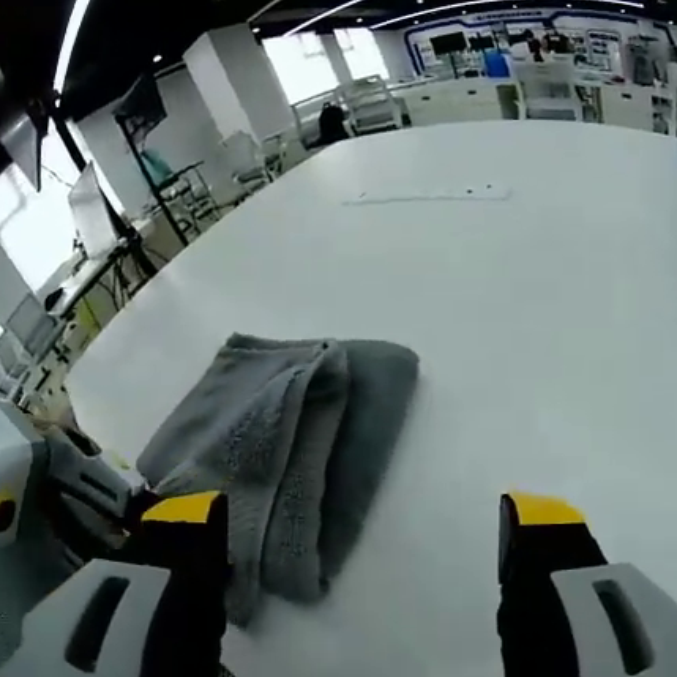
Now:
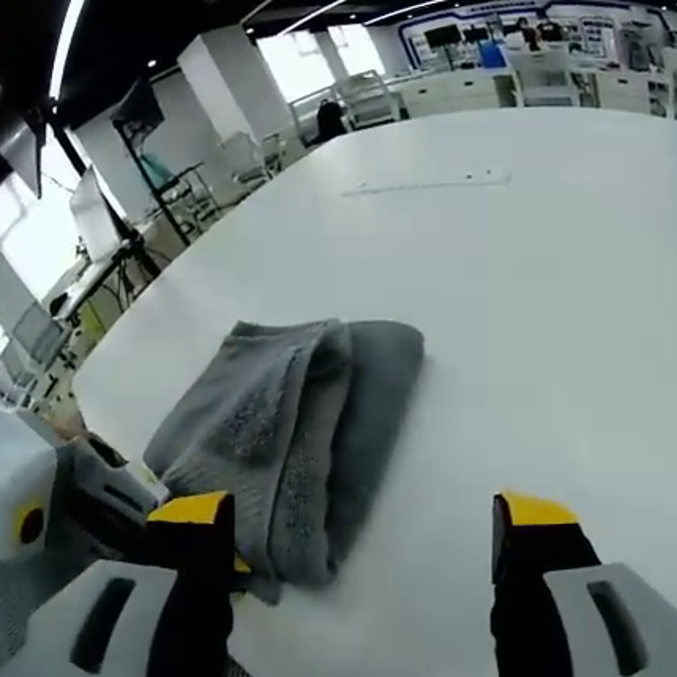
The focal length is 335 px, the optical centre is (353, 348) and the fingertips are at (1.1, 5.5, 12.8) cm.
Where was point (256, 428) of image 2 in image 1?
[253, 447]
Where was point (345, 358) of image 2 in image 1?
[342, 380]
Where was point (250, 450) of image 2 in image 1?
[246, 468]
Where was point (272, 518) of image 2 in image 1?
[266, 537]
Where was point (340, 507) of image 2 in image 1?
[333, 526]
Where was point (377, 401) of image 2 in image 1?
[372, 421]
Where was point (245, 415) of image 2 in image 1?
[241, 433]
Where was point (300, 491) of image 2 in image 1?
[295, 512]
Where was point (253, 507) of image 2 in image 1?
[248, 523]
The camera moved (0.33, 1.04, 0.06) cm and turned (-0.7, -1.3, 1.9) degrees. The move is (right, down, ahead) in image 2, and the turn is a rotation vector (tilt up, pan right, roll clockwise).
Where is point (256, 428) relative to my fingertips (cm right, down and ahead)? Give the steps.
Same point in image 1: (253, 447)
Lens distortion: too large to triangulate
Estimated depth ≈ 16.7 cm
Right of the camera ≈ -5.1 cm
Down from the camera ≈ 4.2 cm
Offset = (right, down, depth) − fingertips = (-5.1, 4.2, 16.7) − (1.1, 5.5, 12.8) = (-6.2, -1.3, 3.9) cm
Between the fingers? no
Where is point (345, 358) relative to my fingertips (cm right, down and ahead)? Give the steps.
Same point in image 1: (342, 380)
Lens distortion: small
Corrected for the turn = (342, 380) rotated by (0.7, 1.3, -1.9) degrees = (351, 376)
Disparity in y = 376 − 358 = 18 px
Pixels from centre = 376 − 348 = 28 px
Depth = (focal length × move down − pixels from centre × move ahead) / disparity = (335 × 1.04 − 28 × 0.06) / 18 = (348.4 − 1.68) / 18 = 346.72 / 18 = 19.3 cm
Right of the camera = (x − centre x) × depth / focal length = (345 − 353) × 19.3 / 335 = -0.5 cm
Down from the camera = (y − centre y) × depth / focal length = (358 − 348) × 19.3 / 335 = 0.6 cm
Offset = (right, down, depth) − fingertips = (-0.5, 0.6, 19.3) − (1.1, 5.5, 12.8) = (-1.6, -4.9, 6.5) cm
Between the fingers? no
